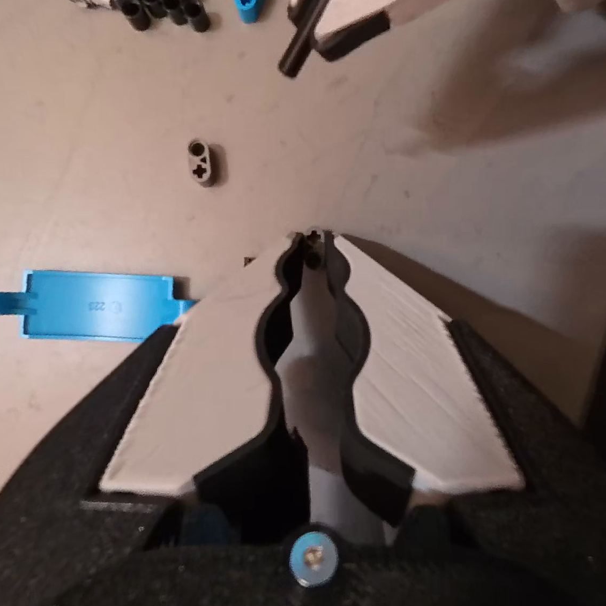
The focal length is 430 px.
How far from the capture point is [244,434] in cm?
7.2

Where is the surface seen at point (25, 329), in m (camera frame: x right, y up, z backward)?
(-0.095, -0.009, -0.154)

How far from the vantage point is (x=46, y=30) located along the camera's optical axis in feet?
0.514

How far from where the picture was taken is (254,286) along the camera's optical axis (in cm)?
10.7

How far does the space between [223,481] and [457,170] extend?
5.20 inches

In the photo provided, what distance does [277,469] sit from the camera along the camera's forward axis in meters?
0.076

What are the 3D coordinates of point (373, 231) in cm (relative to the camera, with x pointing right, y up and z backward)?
(2.6, 2.6, -15.4)

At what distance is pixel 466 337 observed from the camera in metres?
0.090

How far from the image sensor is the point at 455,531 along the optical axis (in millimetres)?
62

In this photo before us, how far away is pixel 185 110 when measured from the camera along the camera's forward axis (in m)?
0.156

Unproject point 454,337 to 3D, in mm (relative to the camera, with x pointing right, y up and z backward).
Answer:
(32, -7, -90)

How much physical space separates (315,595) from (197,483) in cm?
2.4

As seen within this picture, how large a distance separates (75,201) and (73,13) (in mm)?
70

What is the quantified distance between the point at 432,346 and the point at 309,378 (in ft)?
0.242

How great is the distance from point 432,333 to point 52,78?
0.162 meters

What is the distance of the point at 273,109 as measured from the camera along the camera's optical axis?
0.154m

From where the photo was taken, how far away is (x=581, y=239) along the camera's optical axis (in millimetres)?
151
